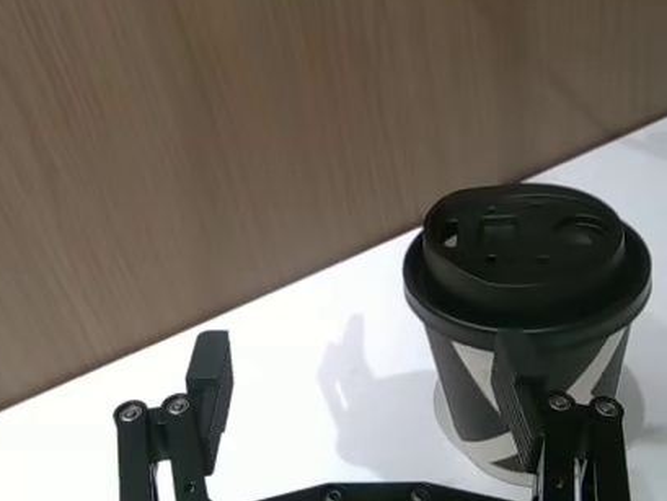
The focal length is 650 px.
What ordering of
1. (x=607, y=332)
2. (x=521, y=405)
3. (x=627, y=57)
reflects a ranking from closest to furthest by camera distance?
(x=521, y=405), (x=607, y=332), (x=627, y=57)

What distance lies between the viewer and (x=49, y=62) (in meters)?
0.307

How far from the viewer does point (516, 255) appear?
23.0 centimetres

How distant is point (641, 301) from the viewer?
218 millimetres

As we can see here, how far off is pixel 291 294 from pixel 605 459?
31.6cm

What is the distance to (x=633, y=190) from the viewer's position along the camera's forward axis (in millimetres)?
457

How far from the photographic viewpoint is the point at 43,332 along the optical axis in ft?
1.216

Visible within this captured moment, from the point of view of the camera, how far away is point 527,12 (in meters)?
0.420

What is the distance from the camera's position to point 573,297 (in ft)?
0.701

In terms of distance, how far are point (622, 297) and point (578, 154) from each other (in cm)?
32.1

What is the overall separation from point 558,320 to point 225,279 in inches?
9.62

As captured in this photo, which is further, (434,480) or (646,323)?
(646,323)

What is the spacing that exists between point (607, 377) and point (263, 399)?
7.38 inches

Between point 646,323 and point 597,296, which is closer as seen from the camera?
point 597,296

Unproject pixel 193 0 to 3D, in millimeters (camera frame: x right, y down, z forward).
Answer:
(-71, -127, 323)

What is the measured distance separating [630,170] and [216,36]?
0.326 meters

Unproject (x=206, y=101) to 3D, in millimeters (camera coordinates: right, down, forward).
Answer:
(-70, -81, 350)

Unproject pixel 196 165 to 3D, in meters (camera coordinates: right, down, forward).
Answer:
(-0.078, -0.048, 0.365)

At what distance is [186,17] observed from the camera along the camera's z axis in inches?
12.80

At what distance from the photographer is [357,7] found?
0.364 meters

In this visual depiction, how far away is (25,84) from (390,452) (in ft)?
0.817

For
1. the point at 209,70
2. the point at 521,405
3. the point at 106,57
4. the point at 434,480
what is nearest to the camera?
the point at 521,405

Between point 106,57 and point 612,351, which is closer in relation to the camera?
point 612,351
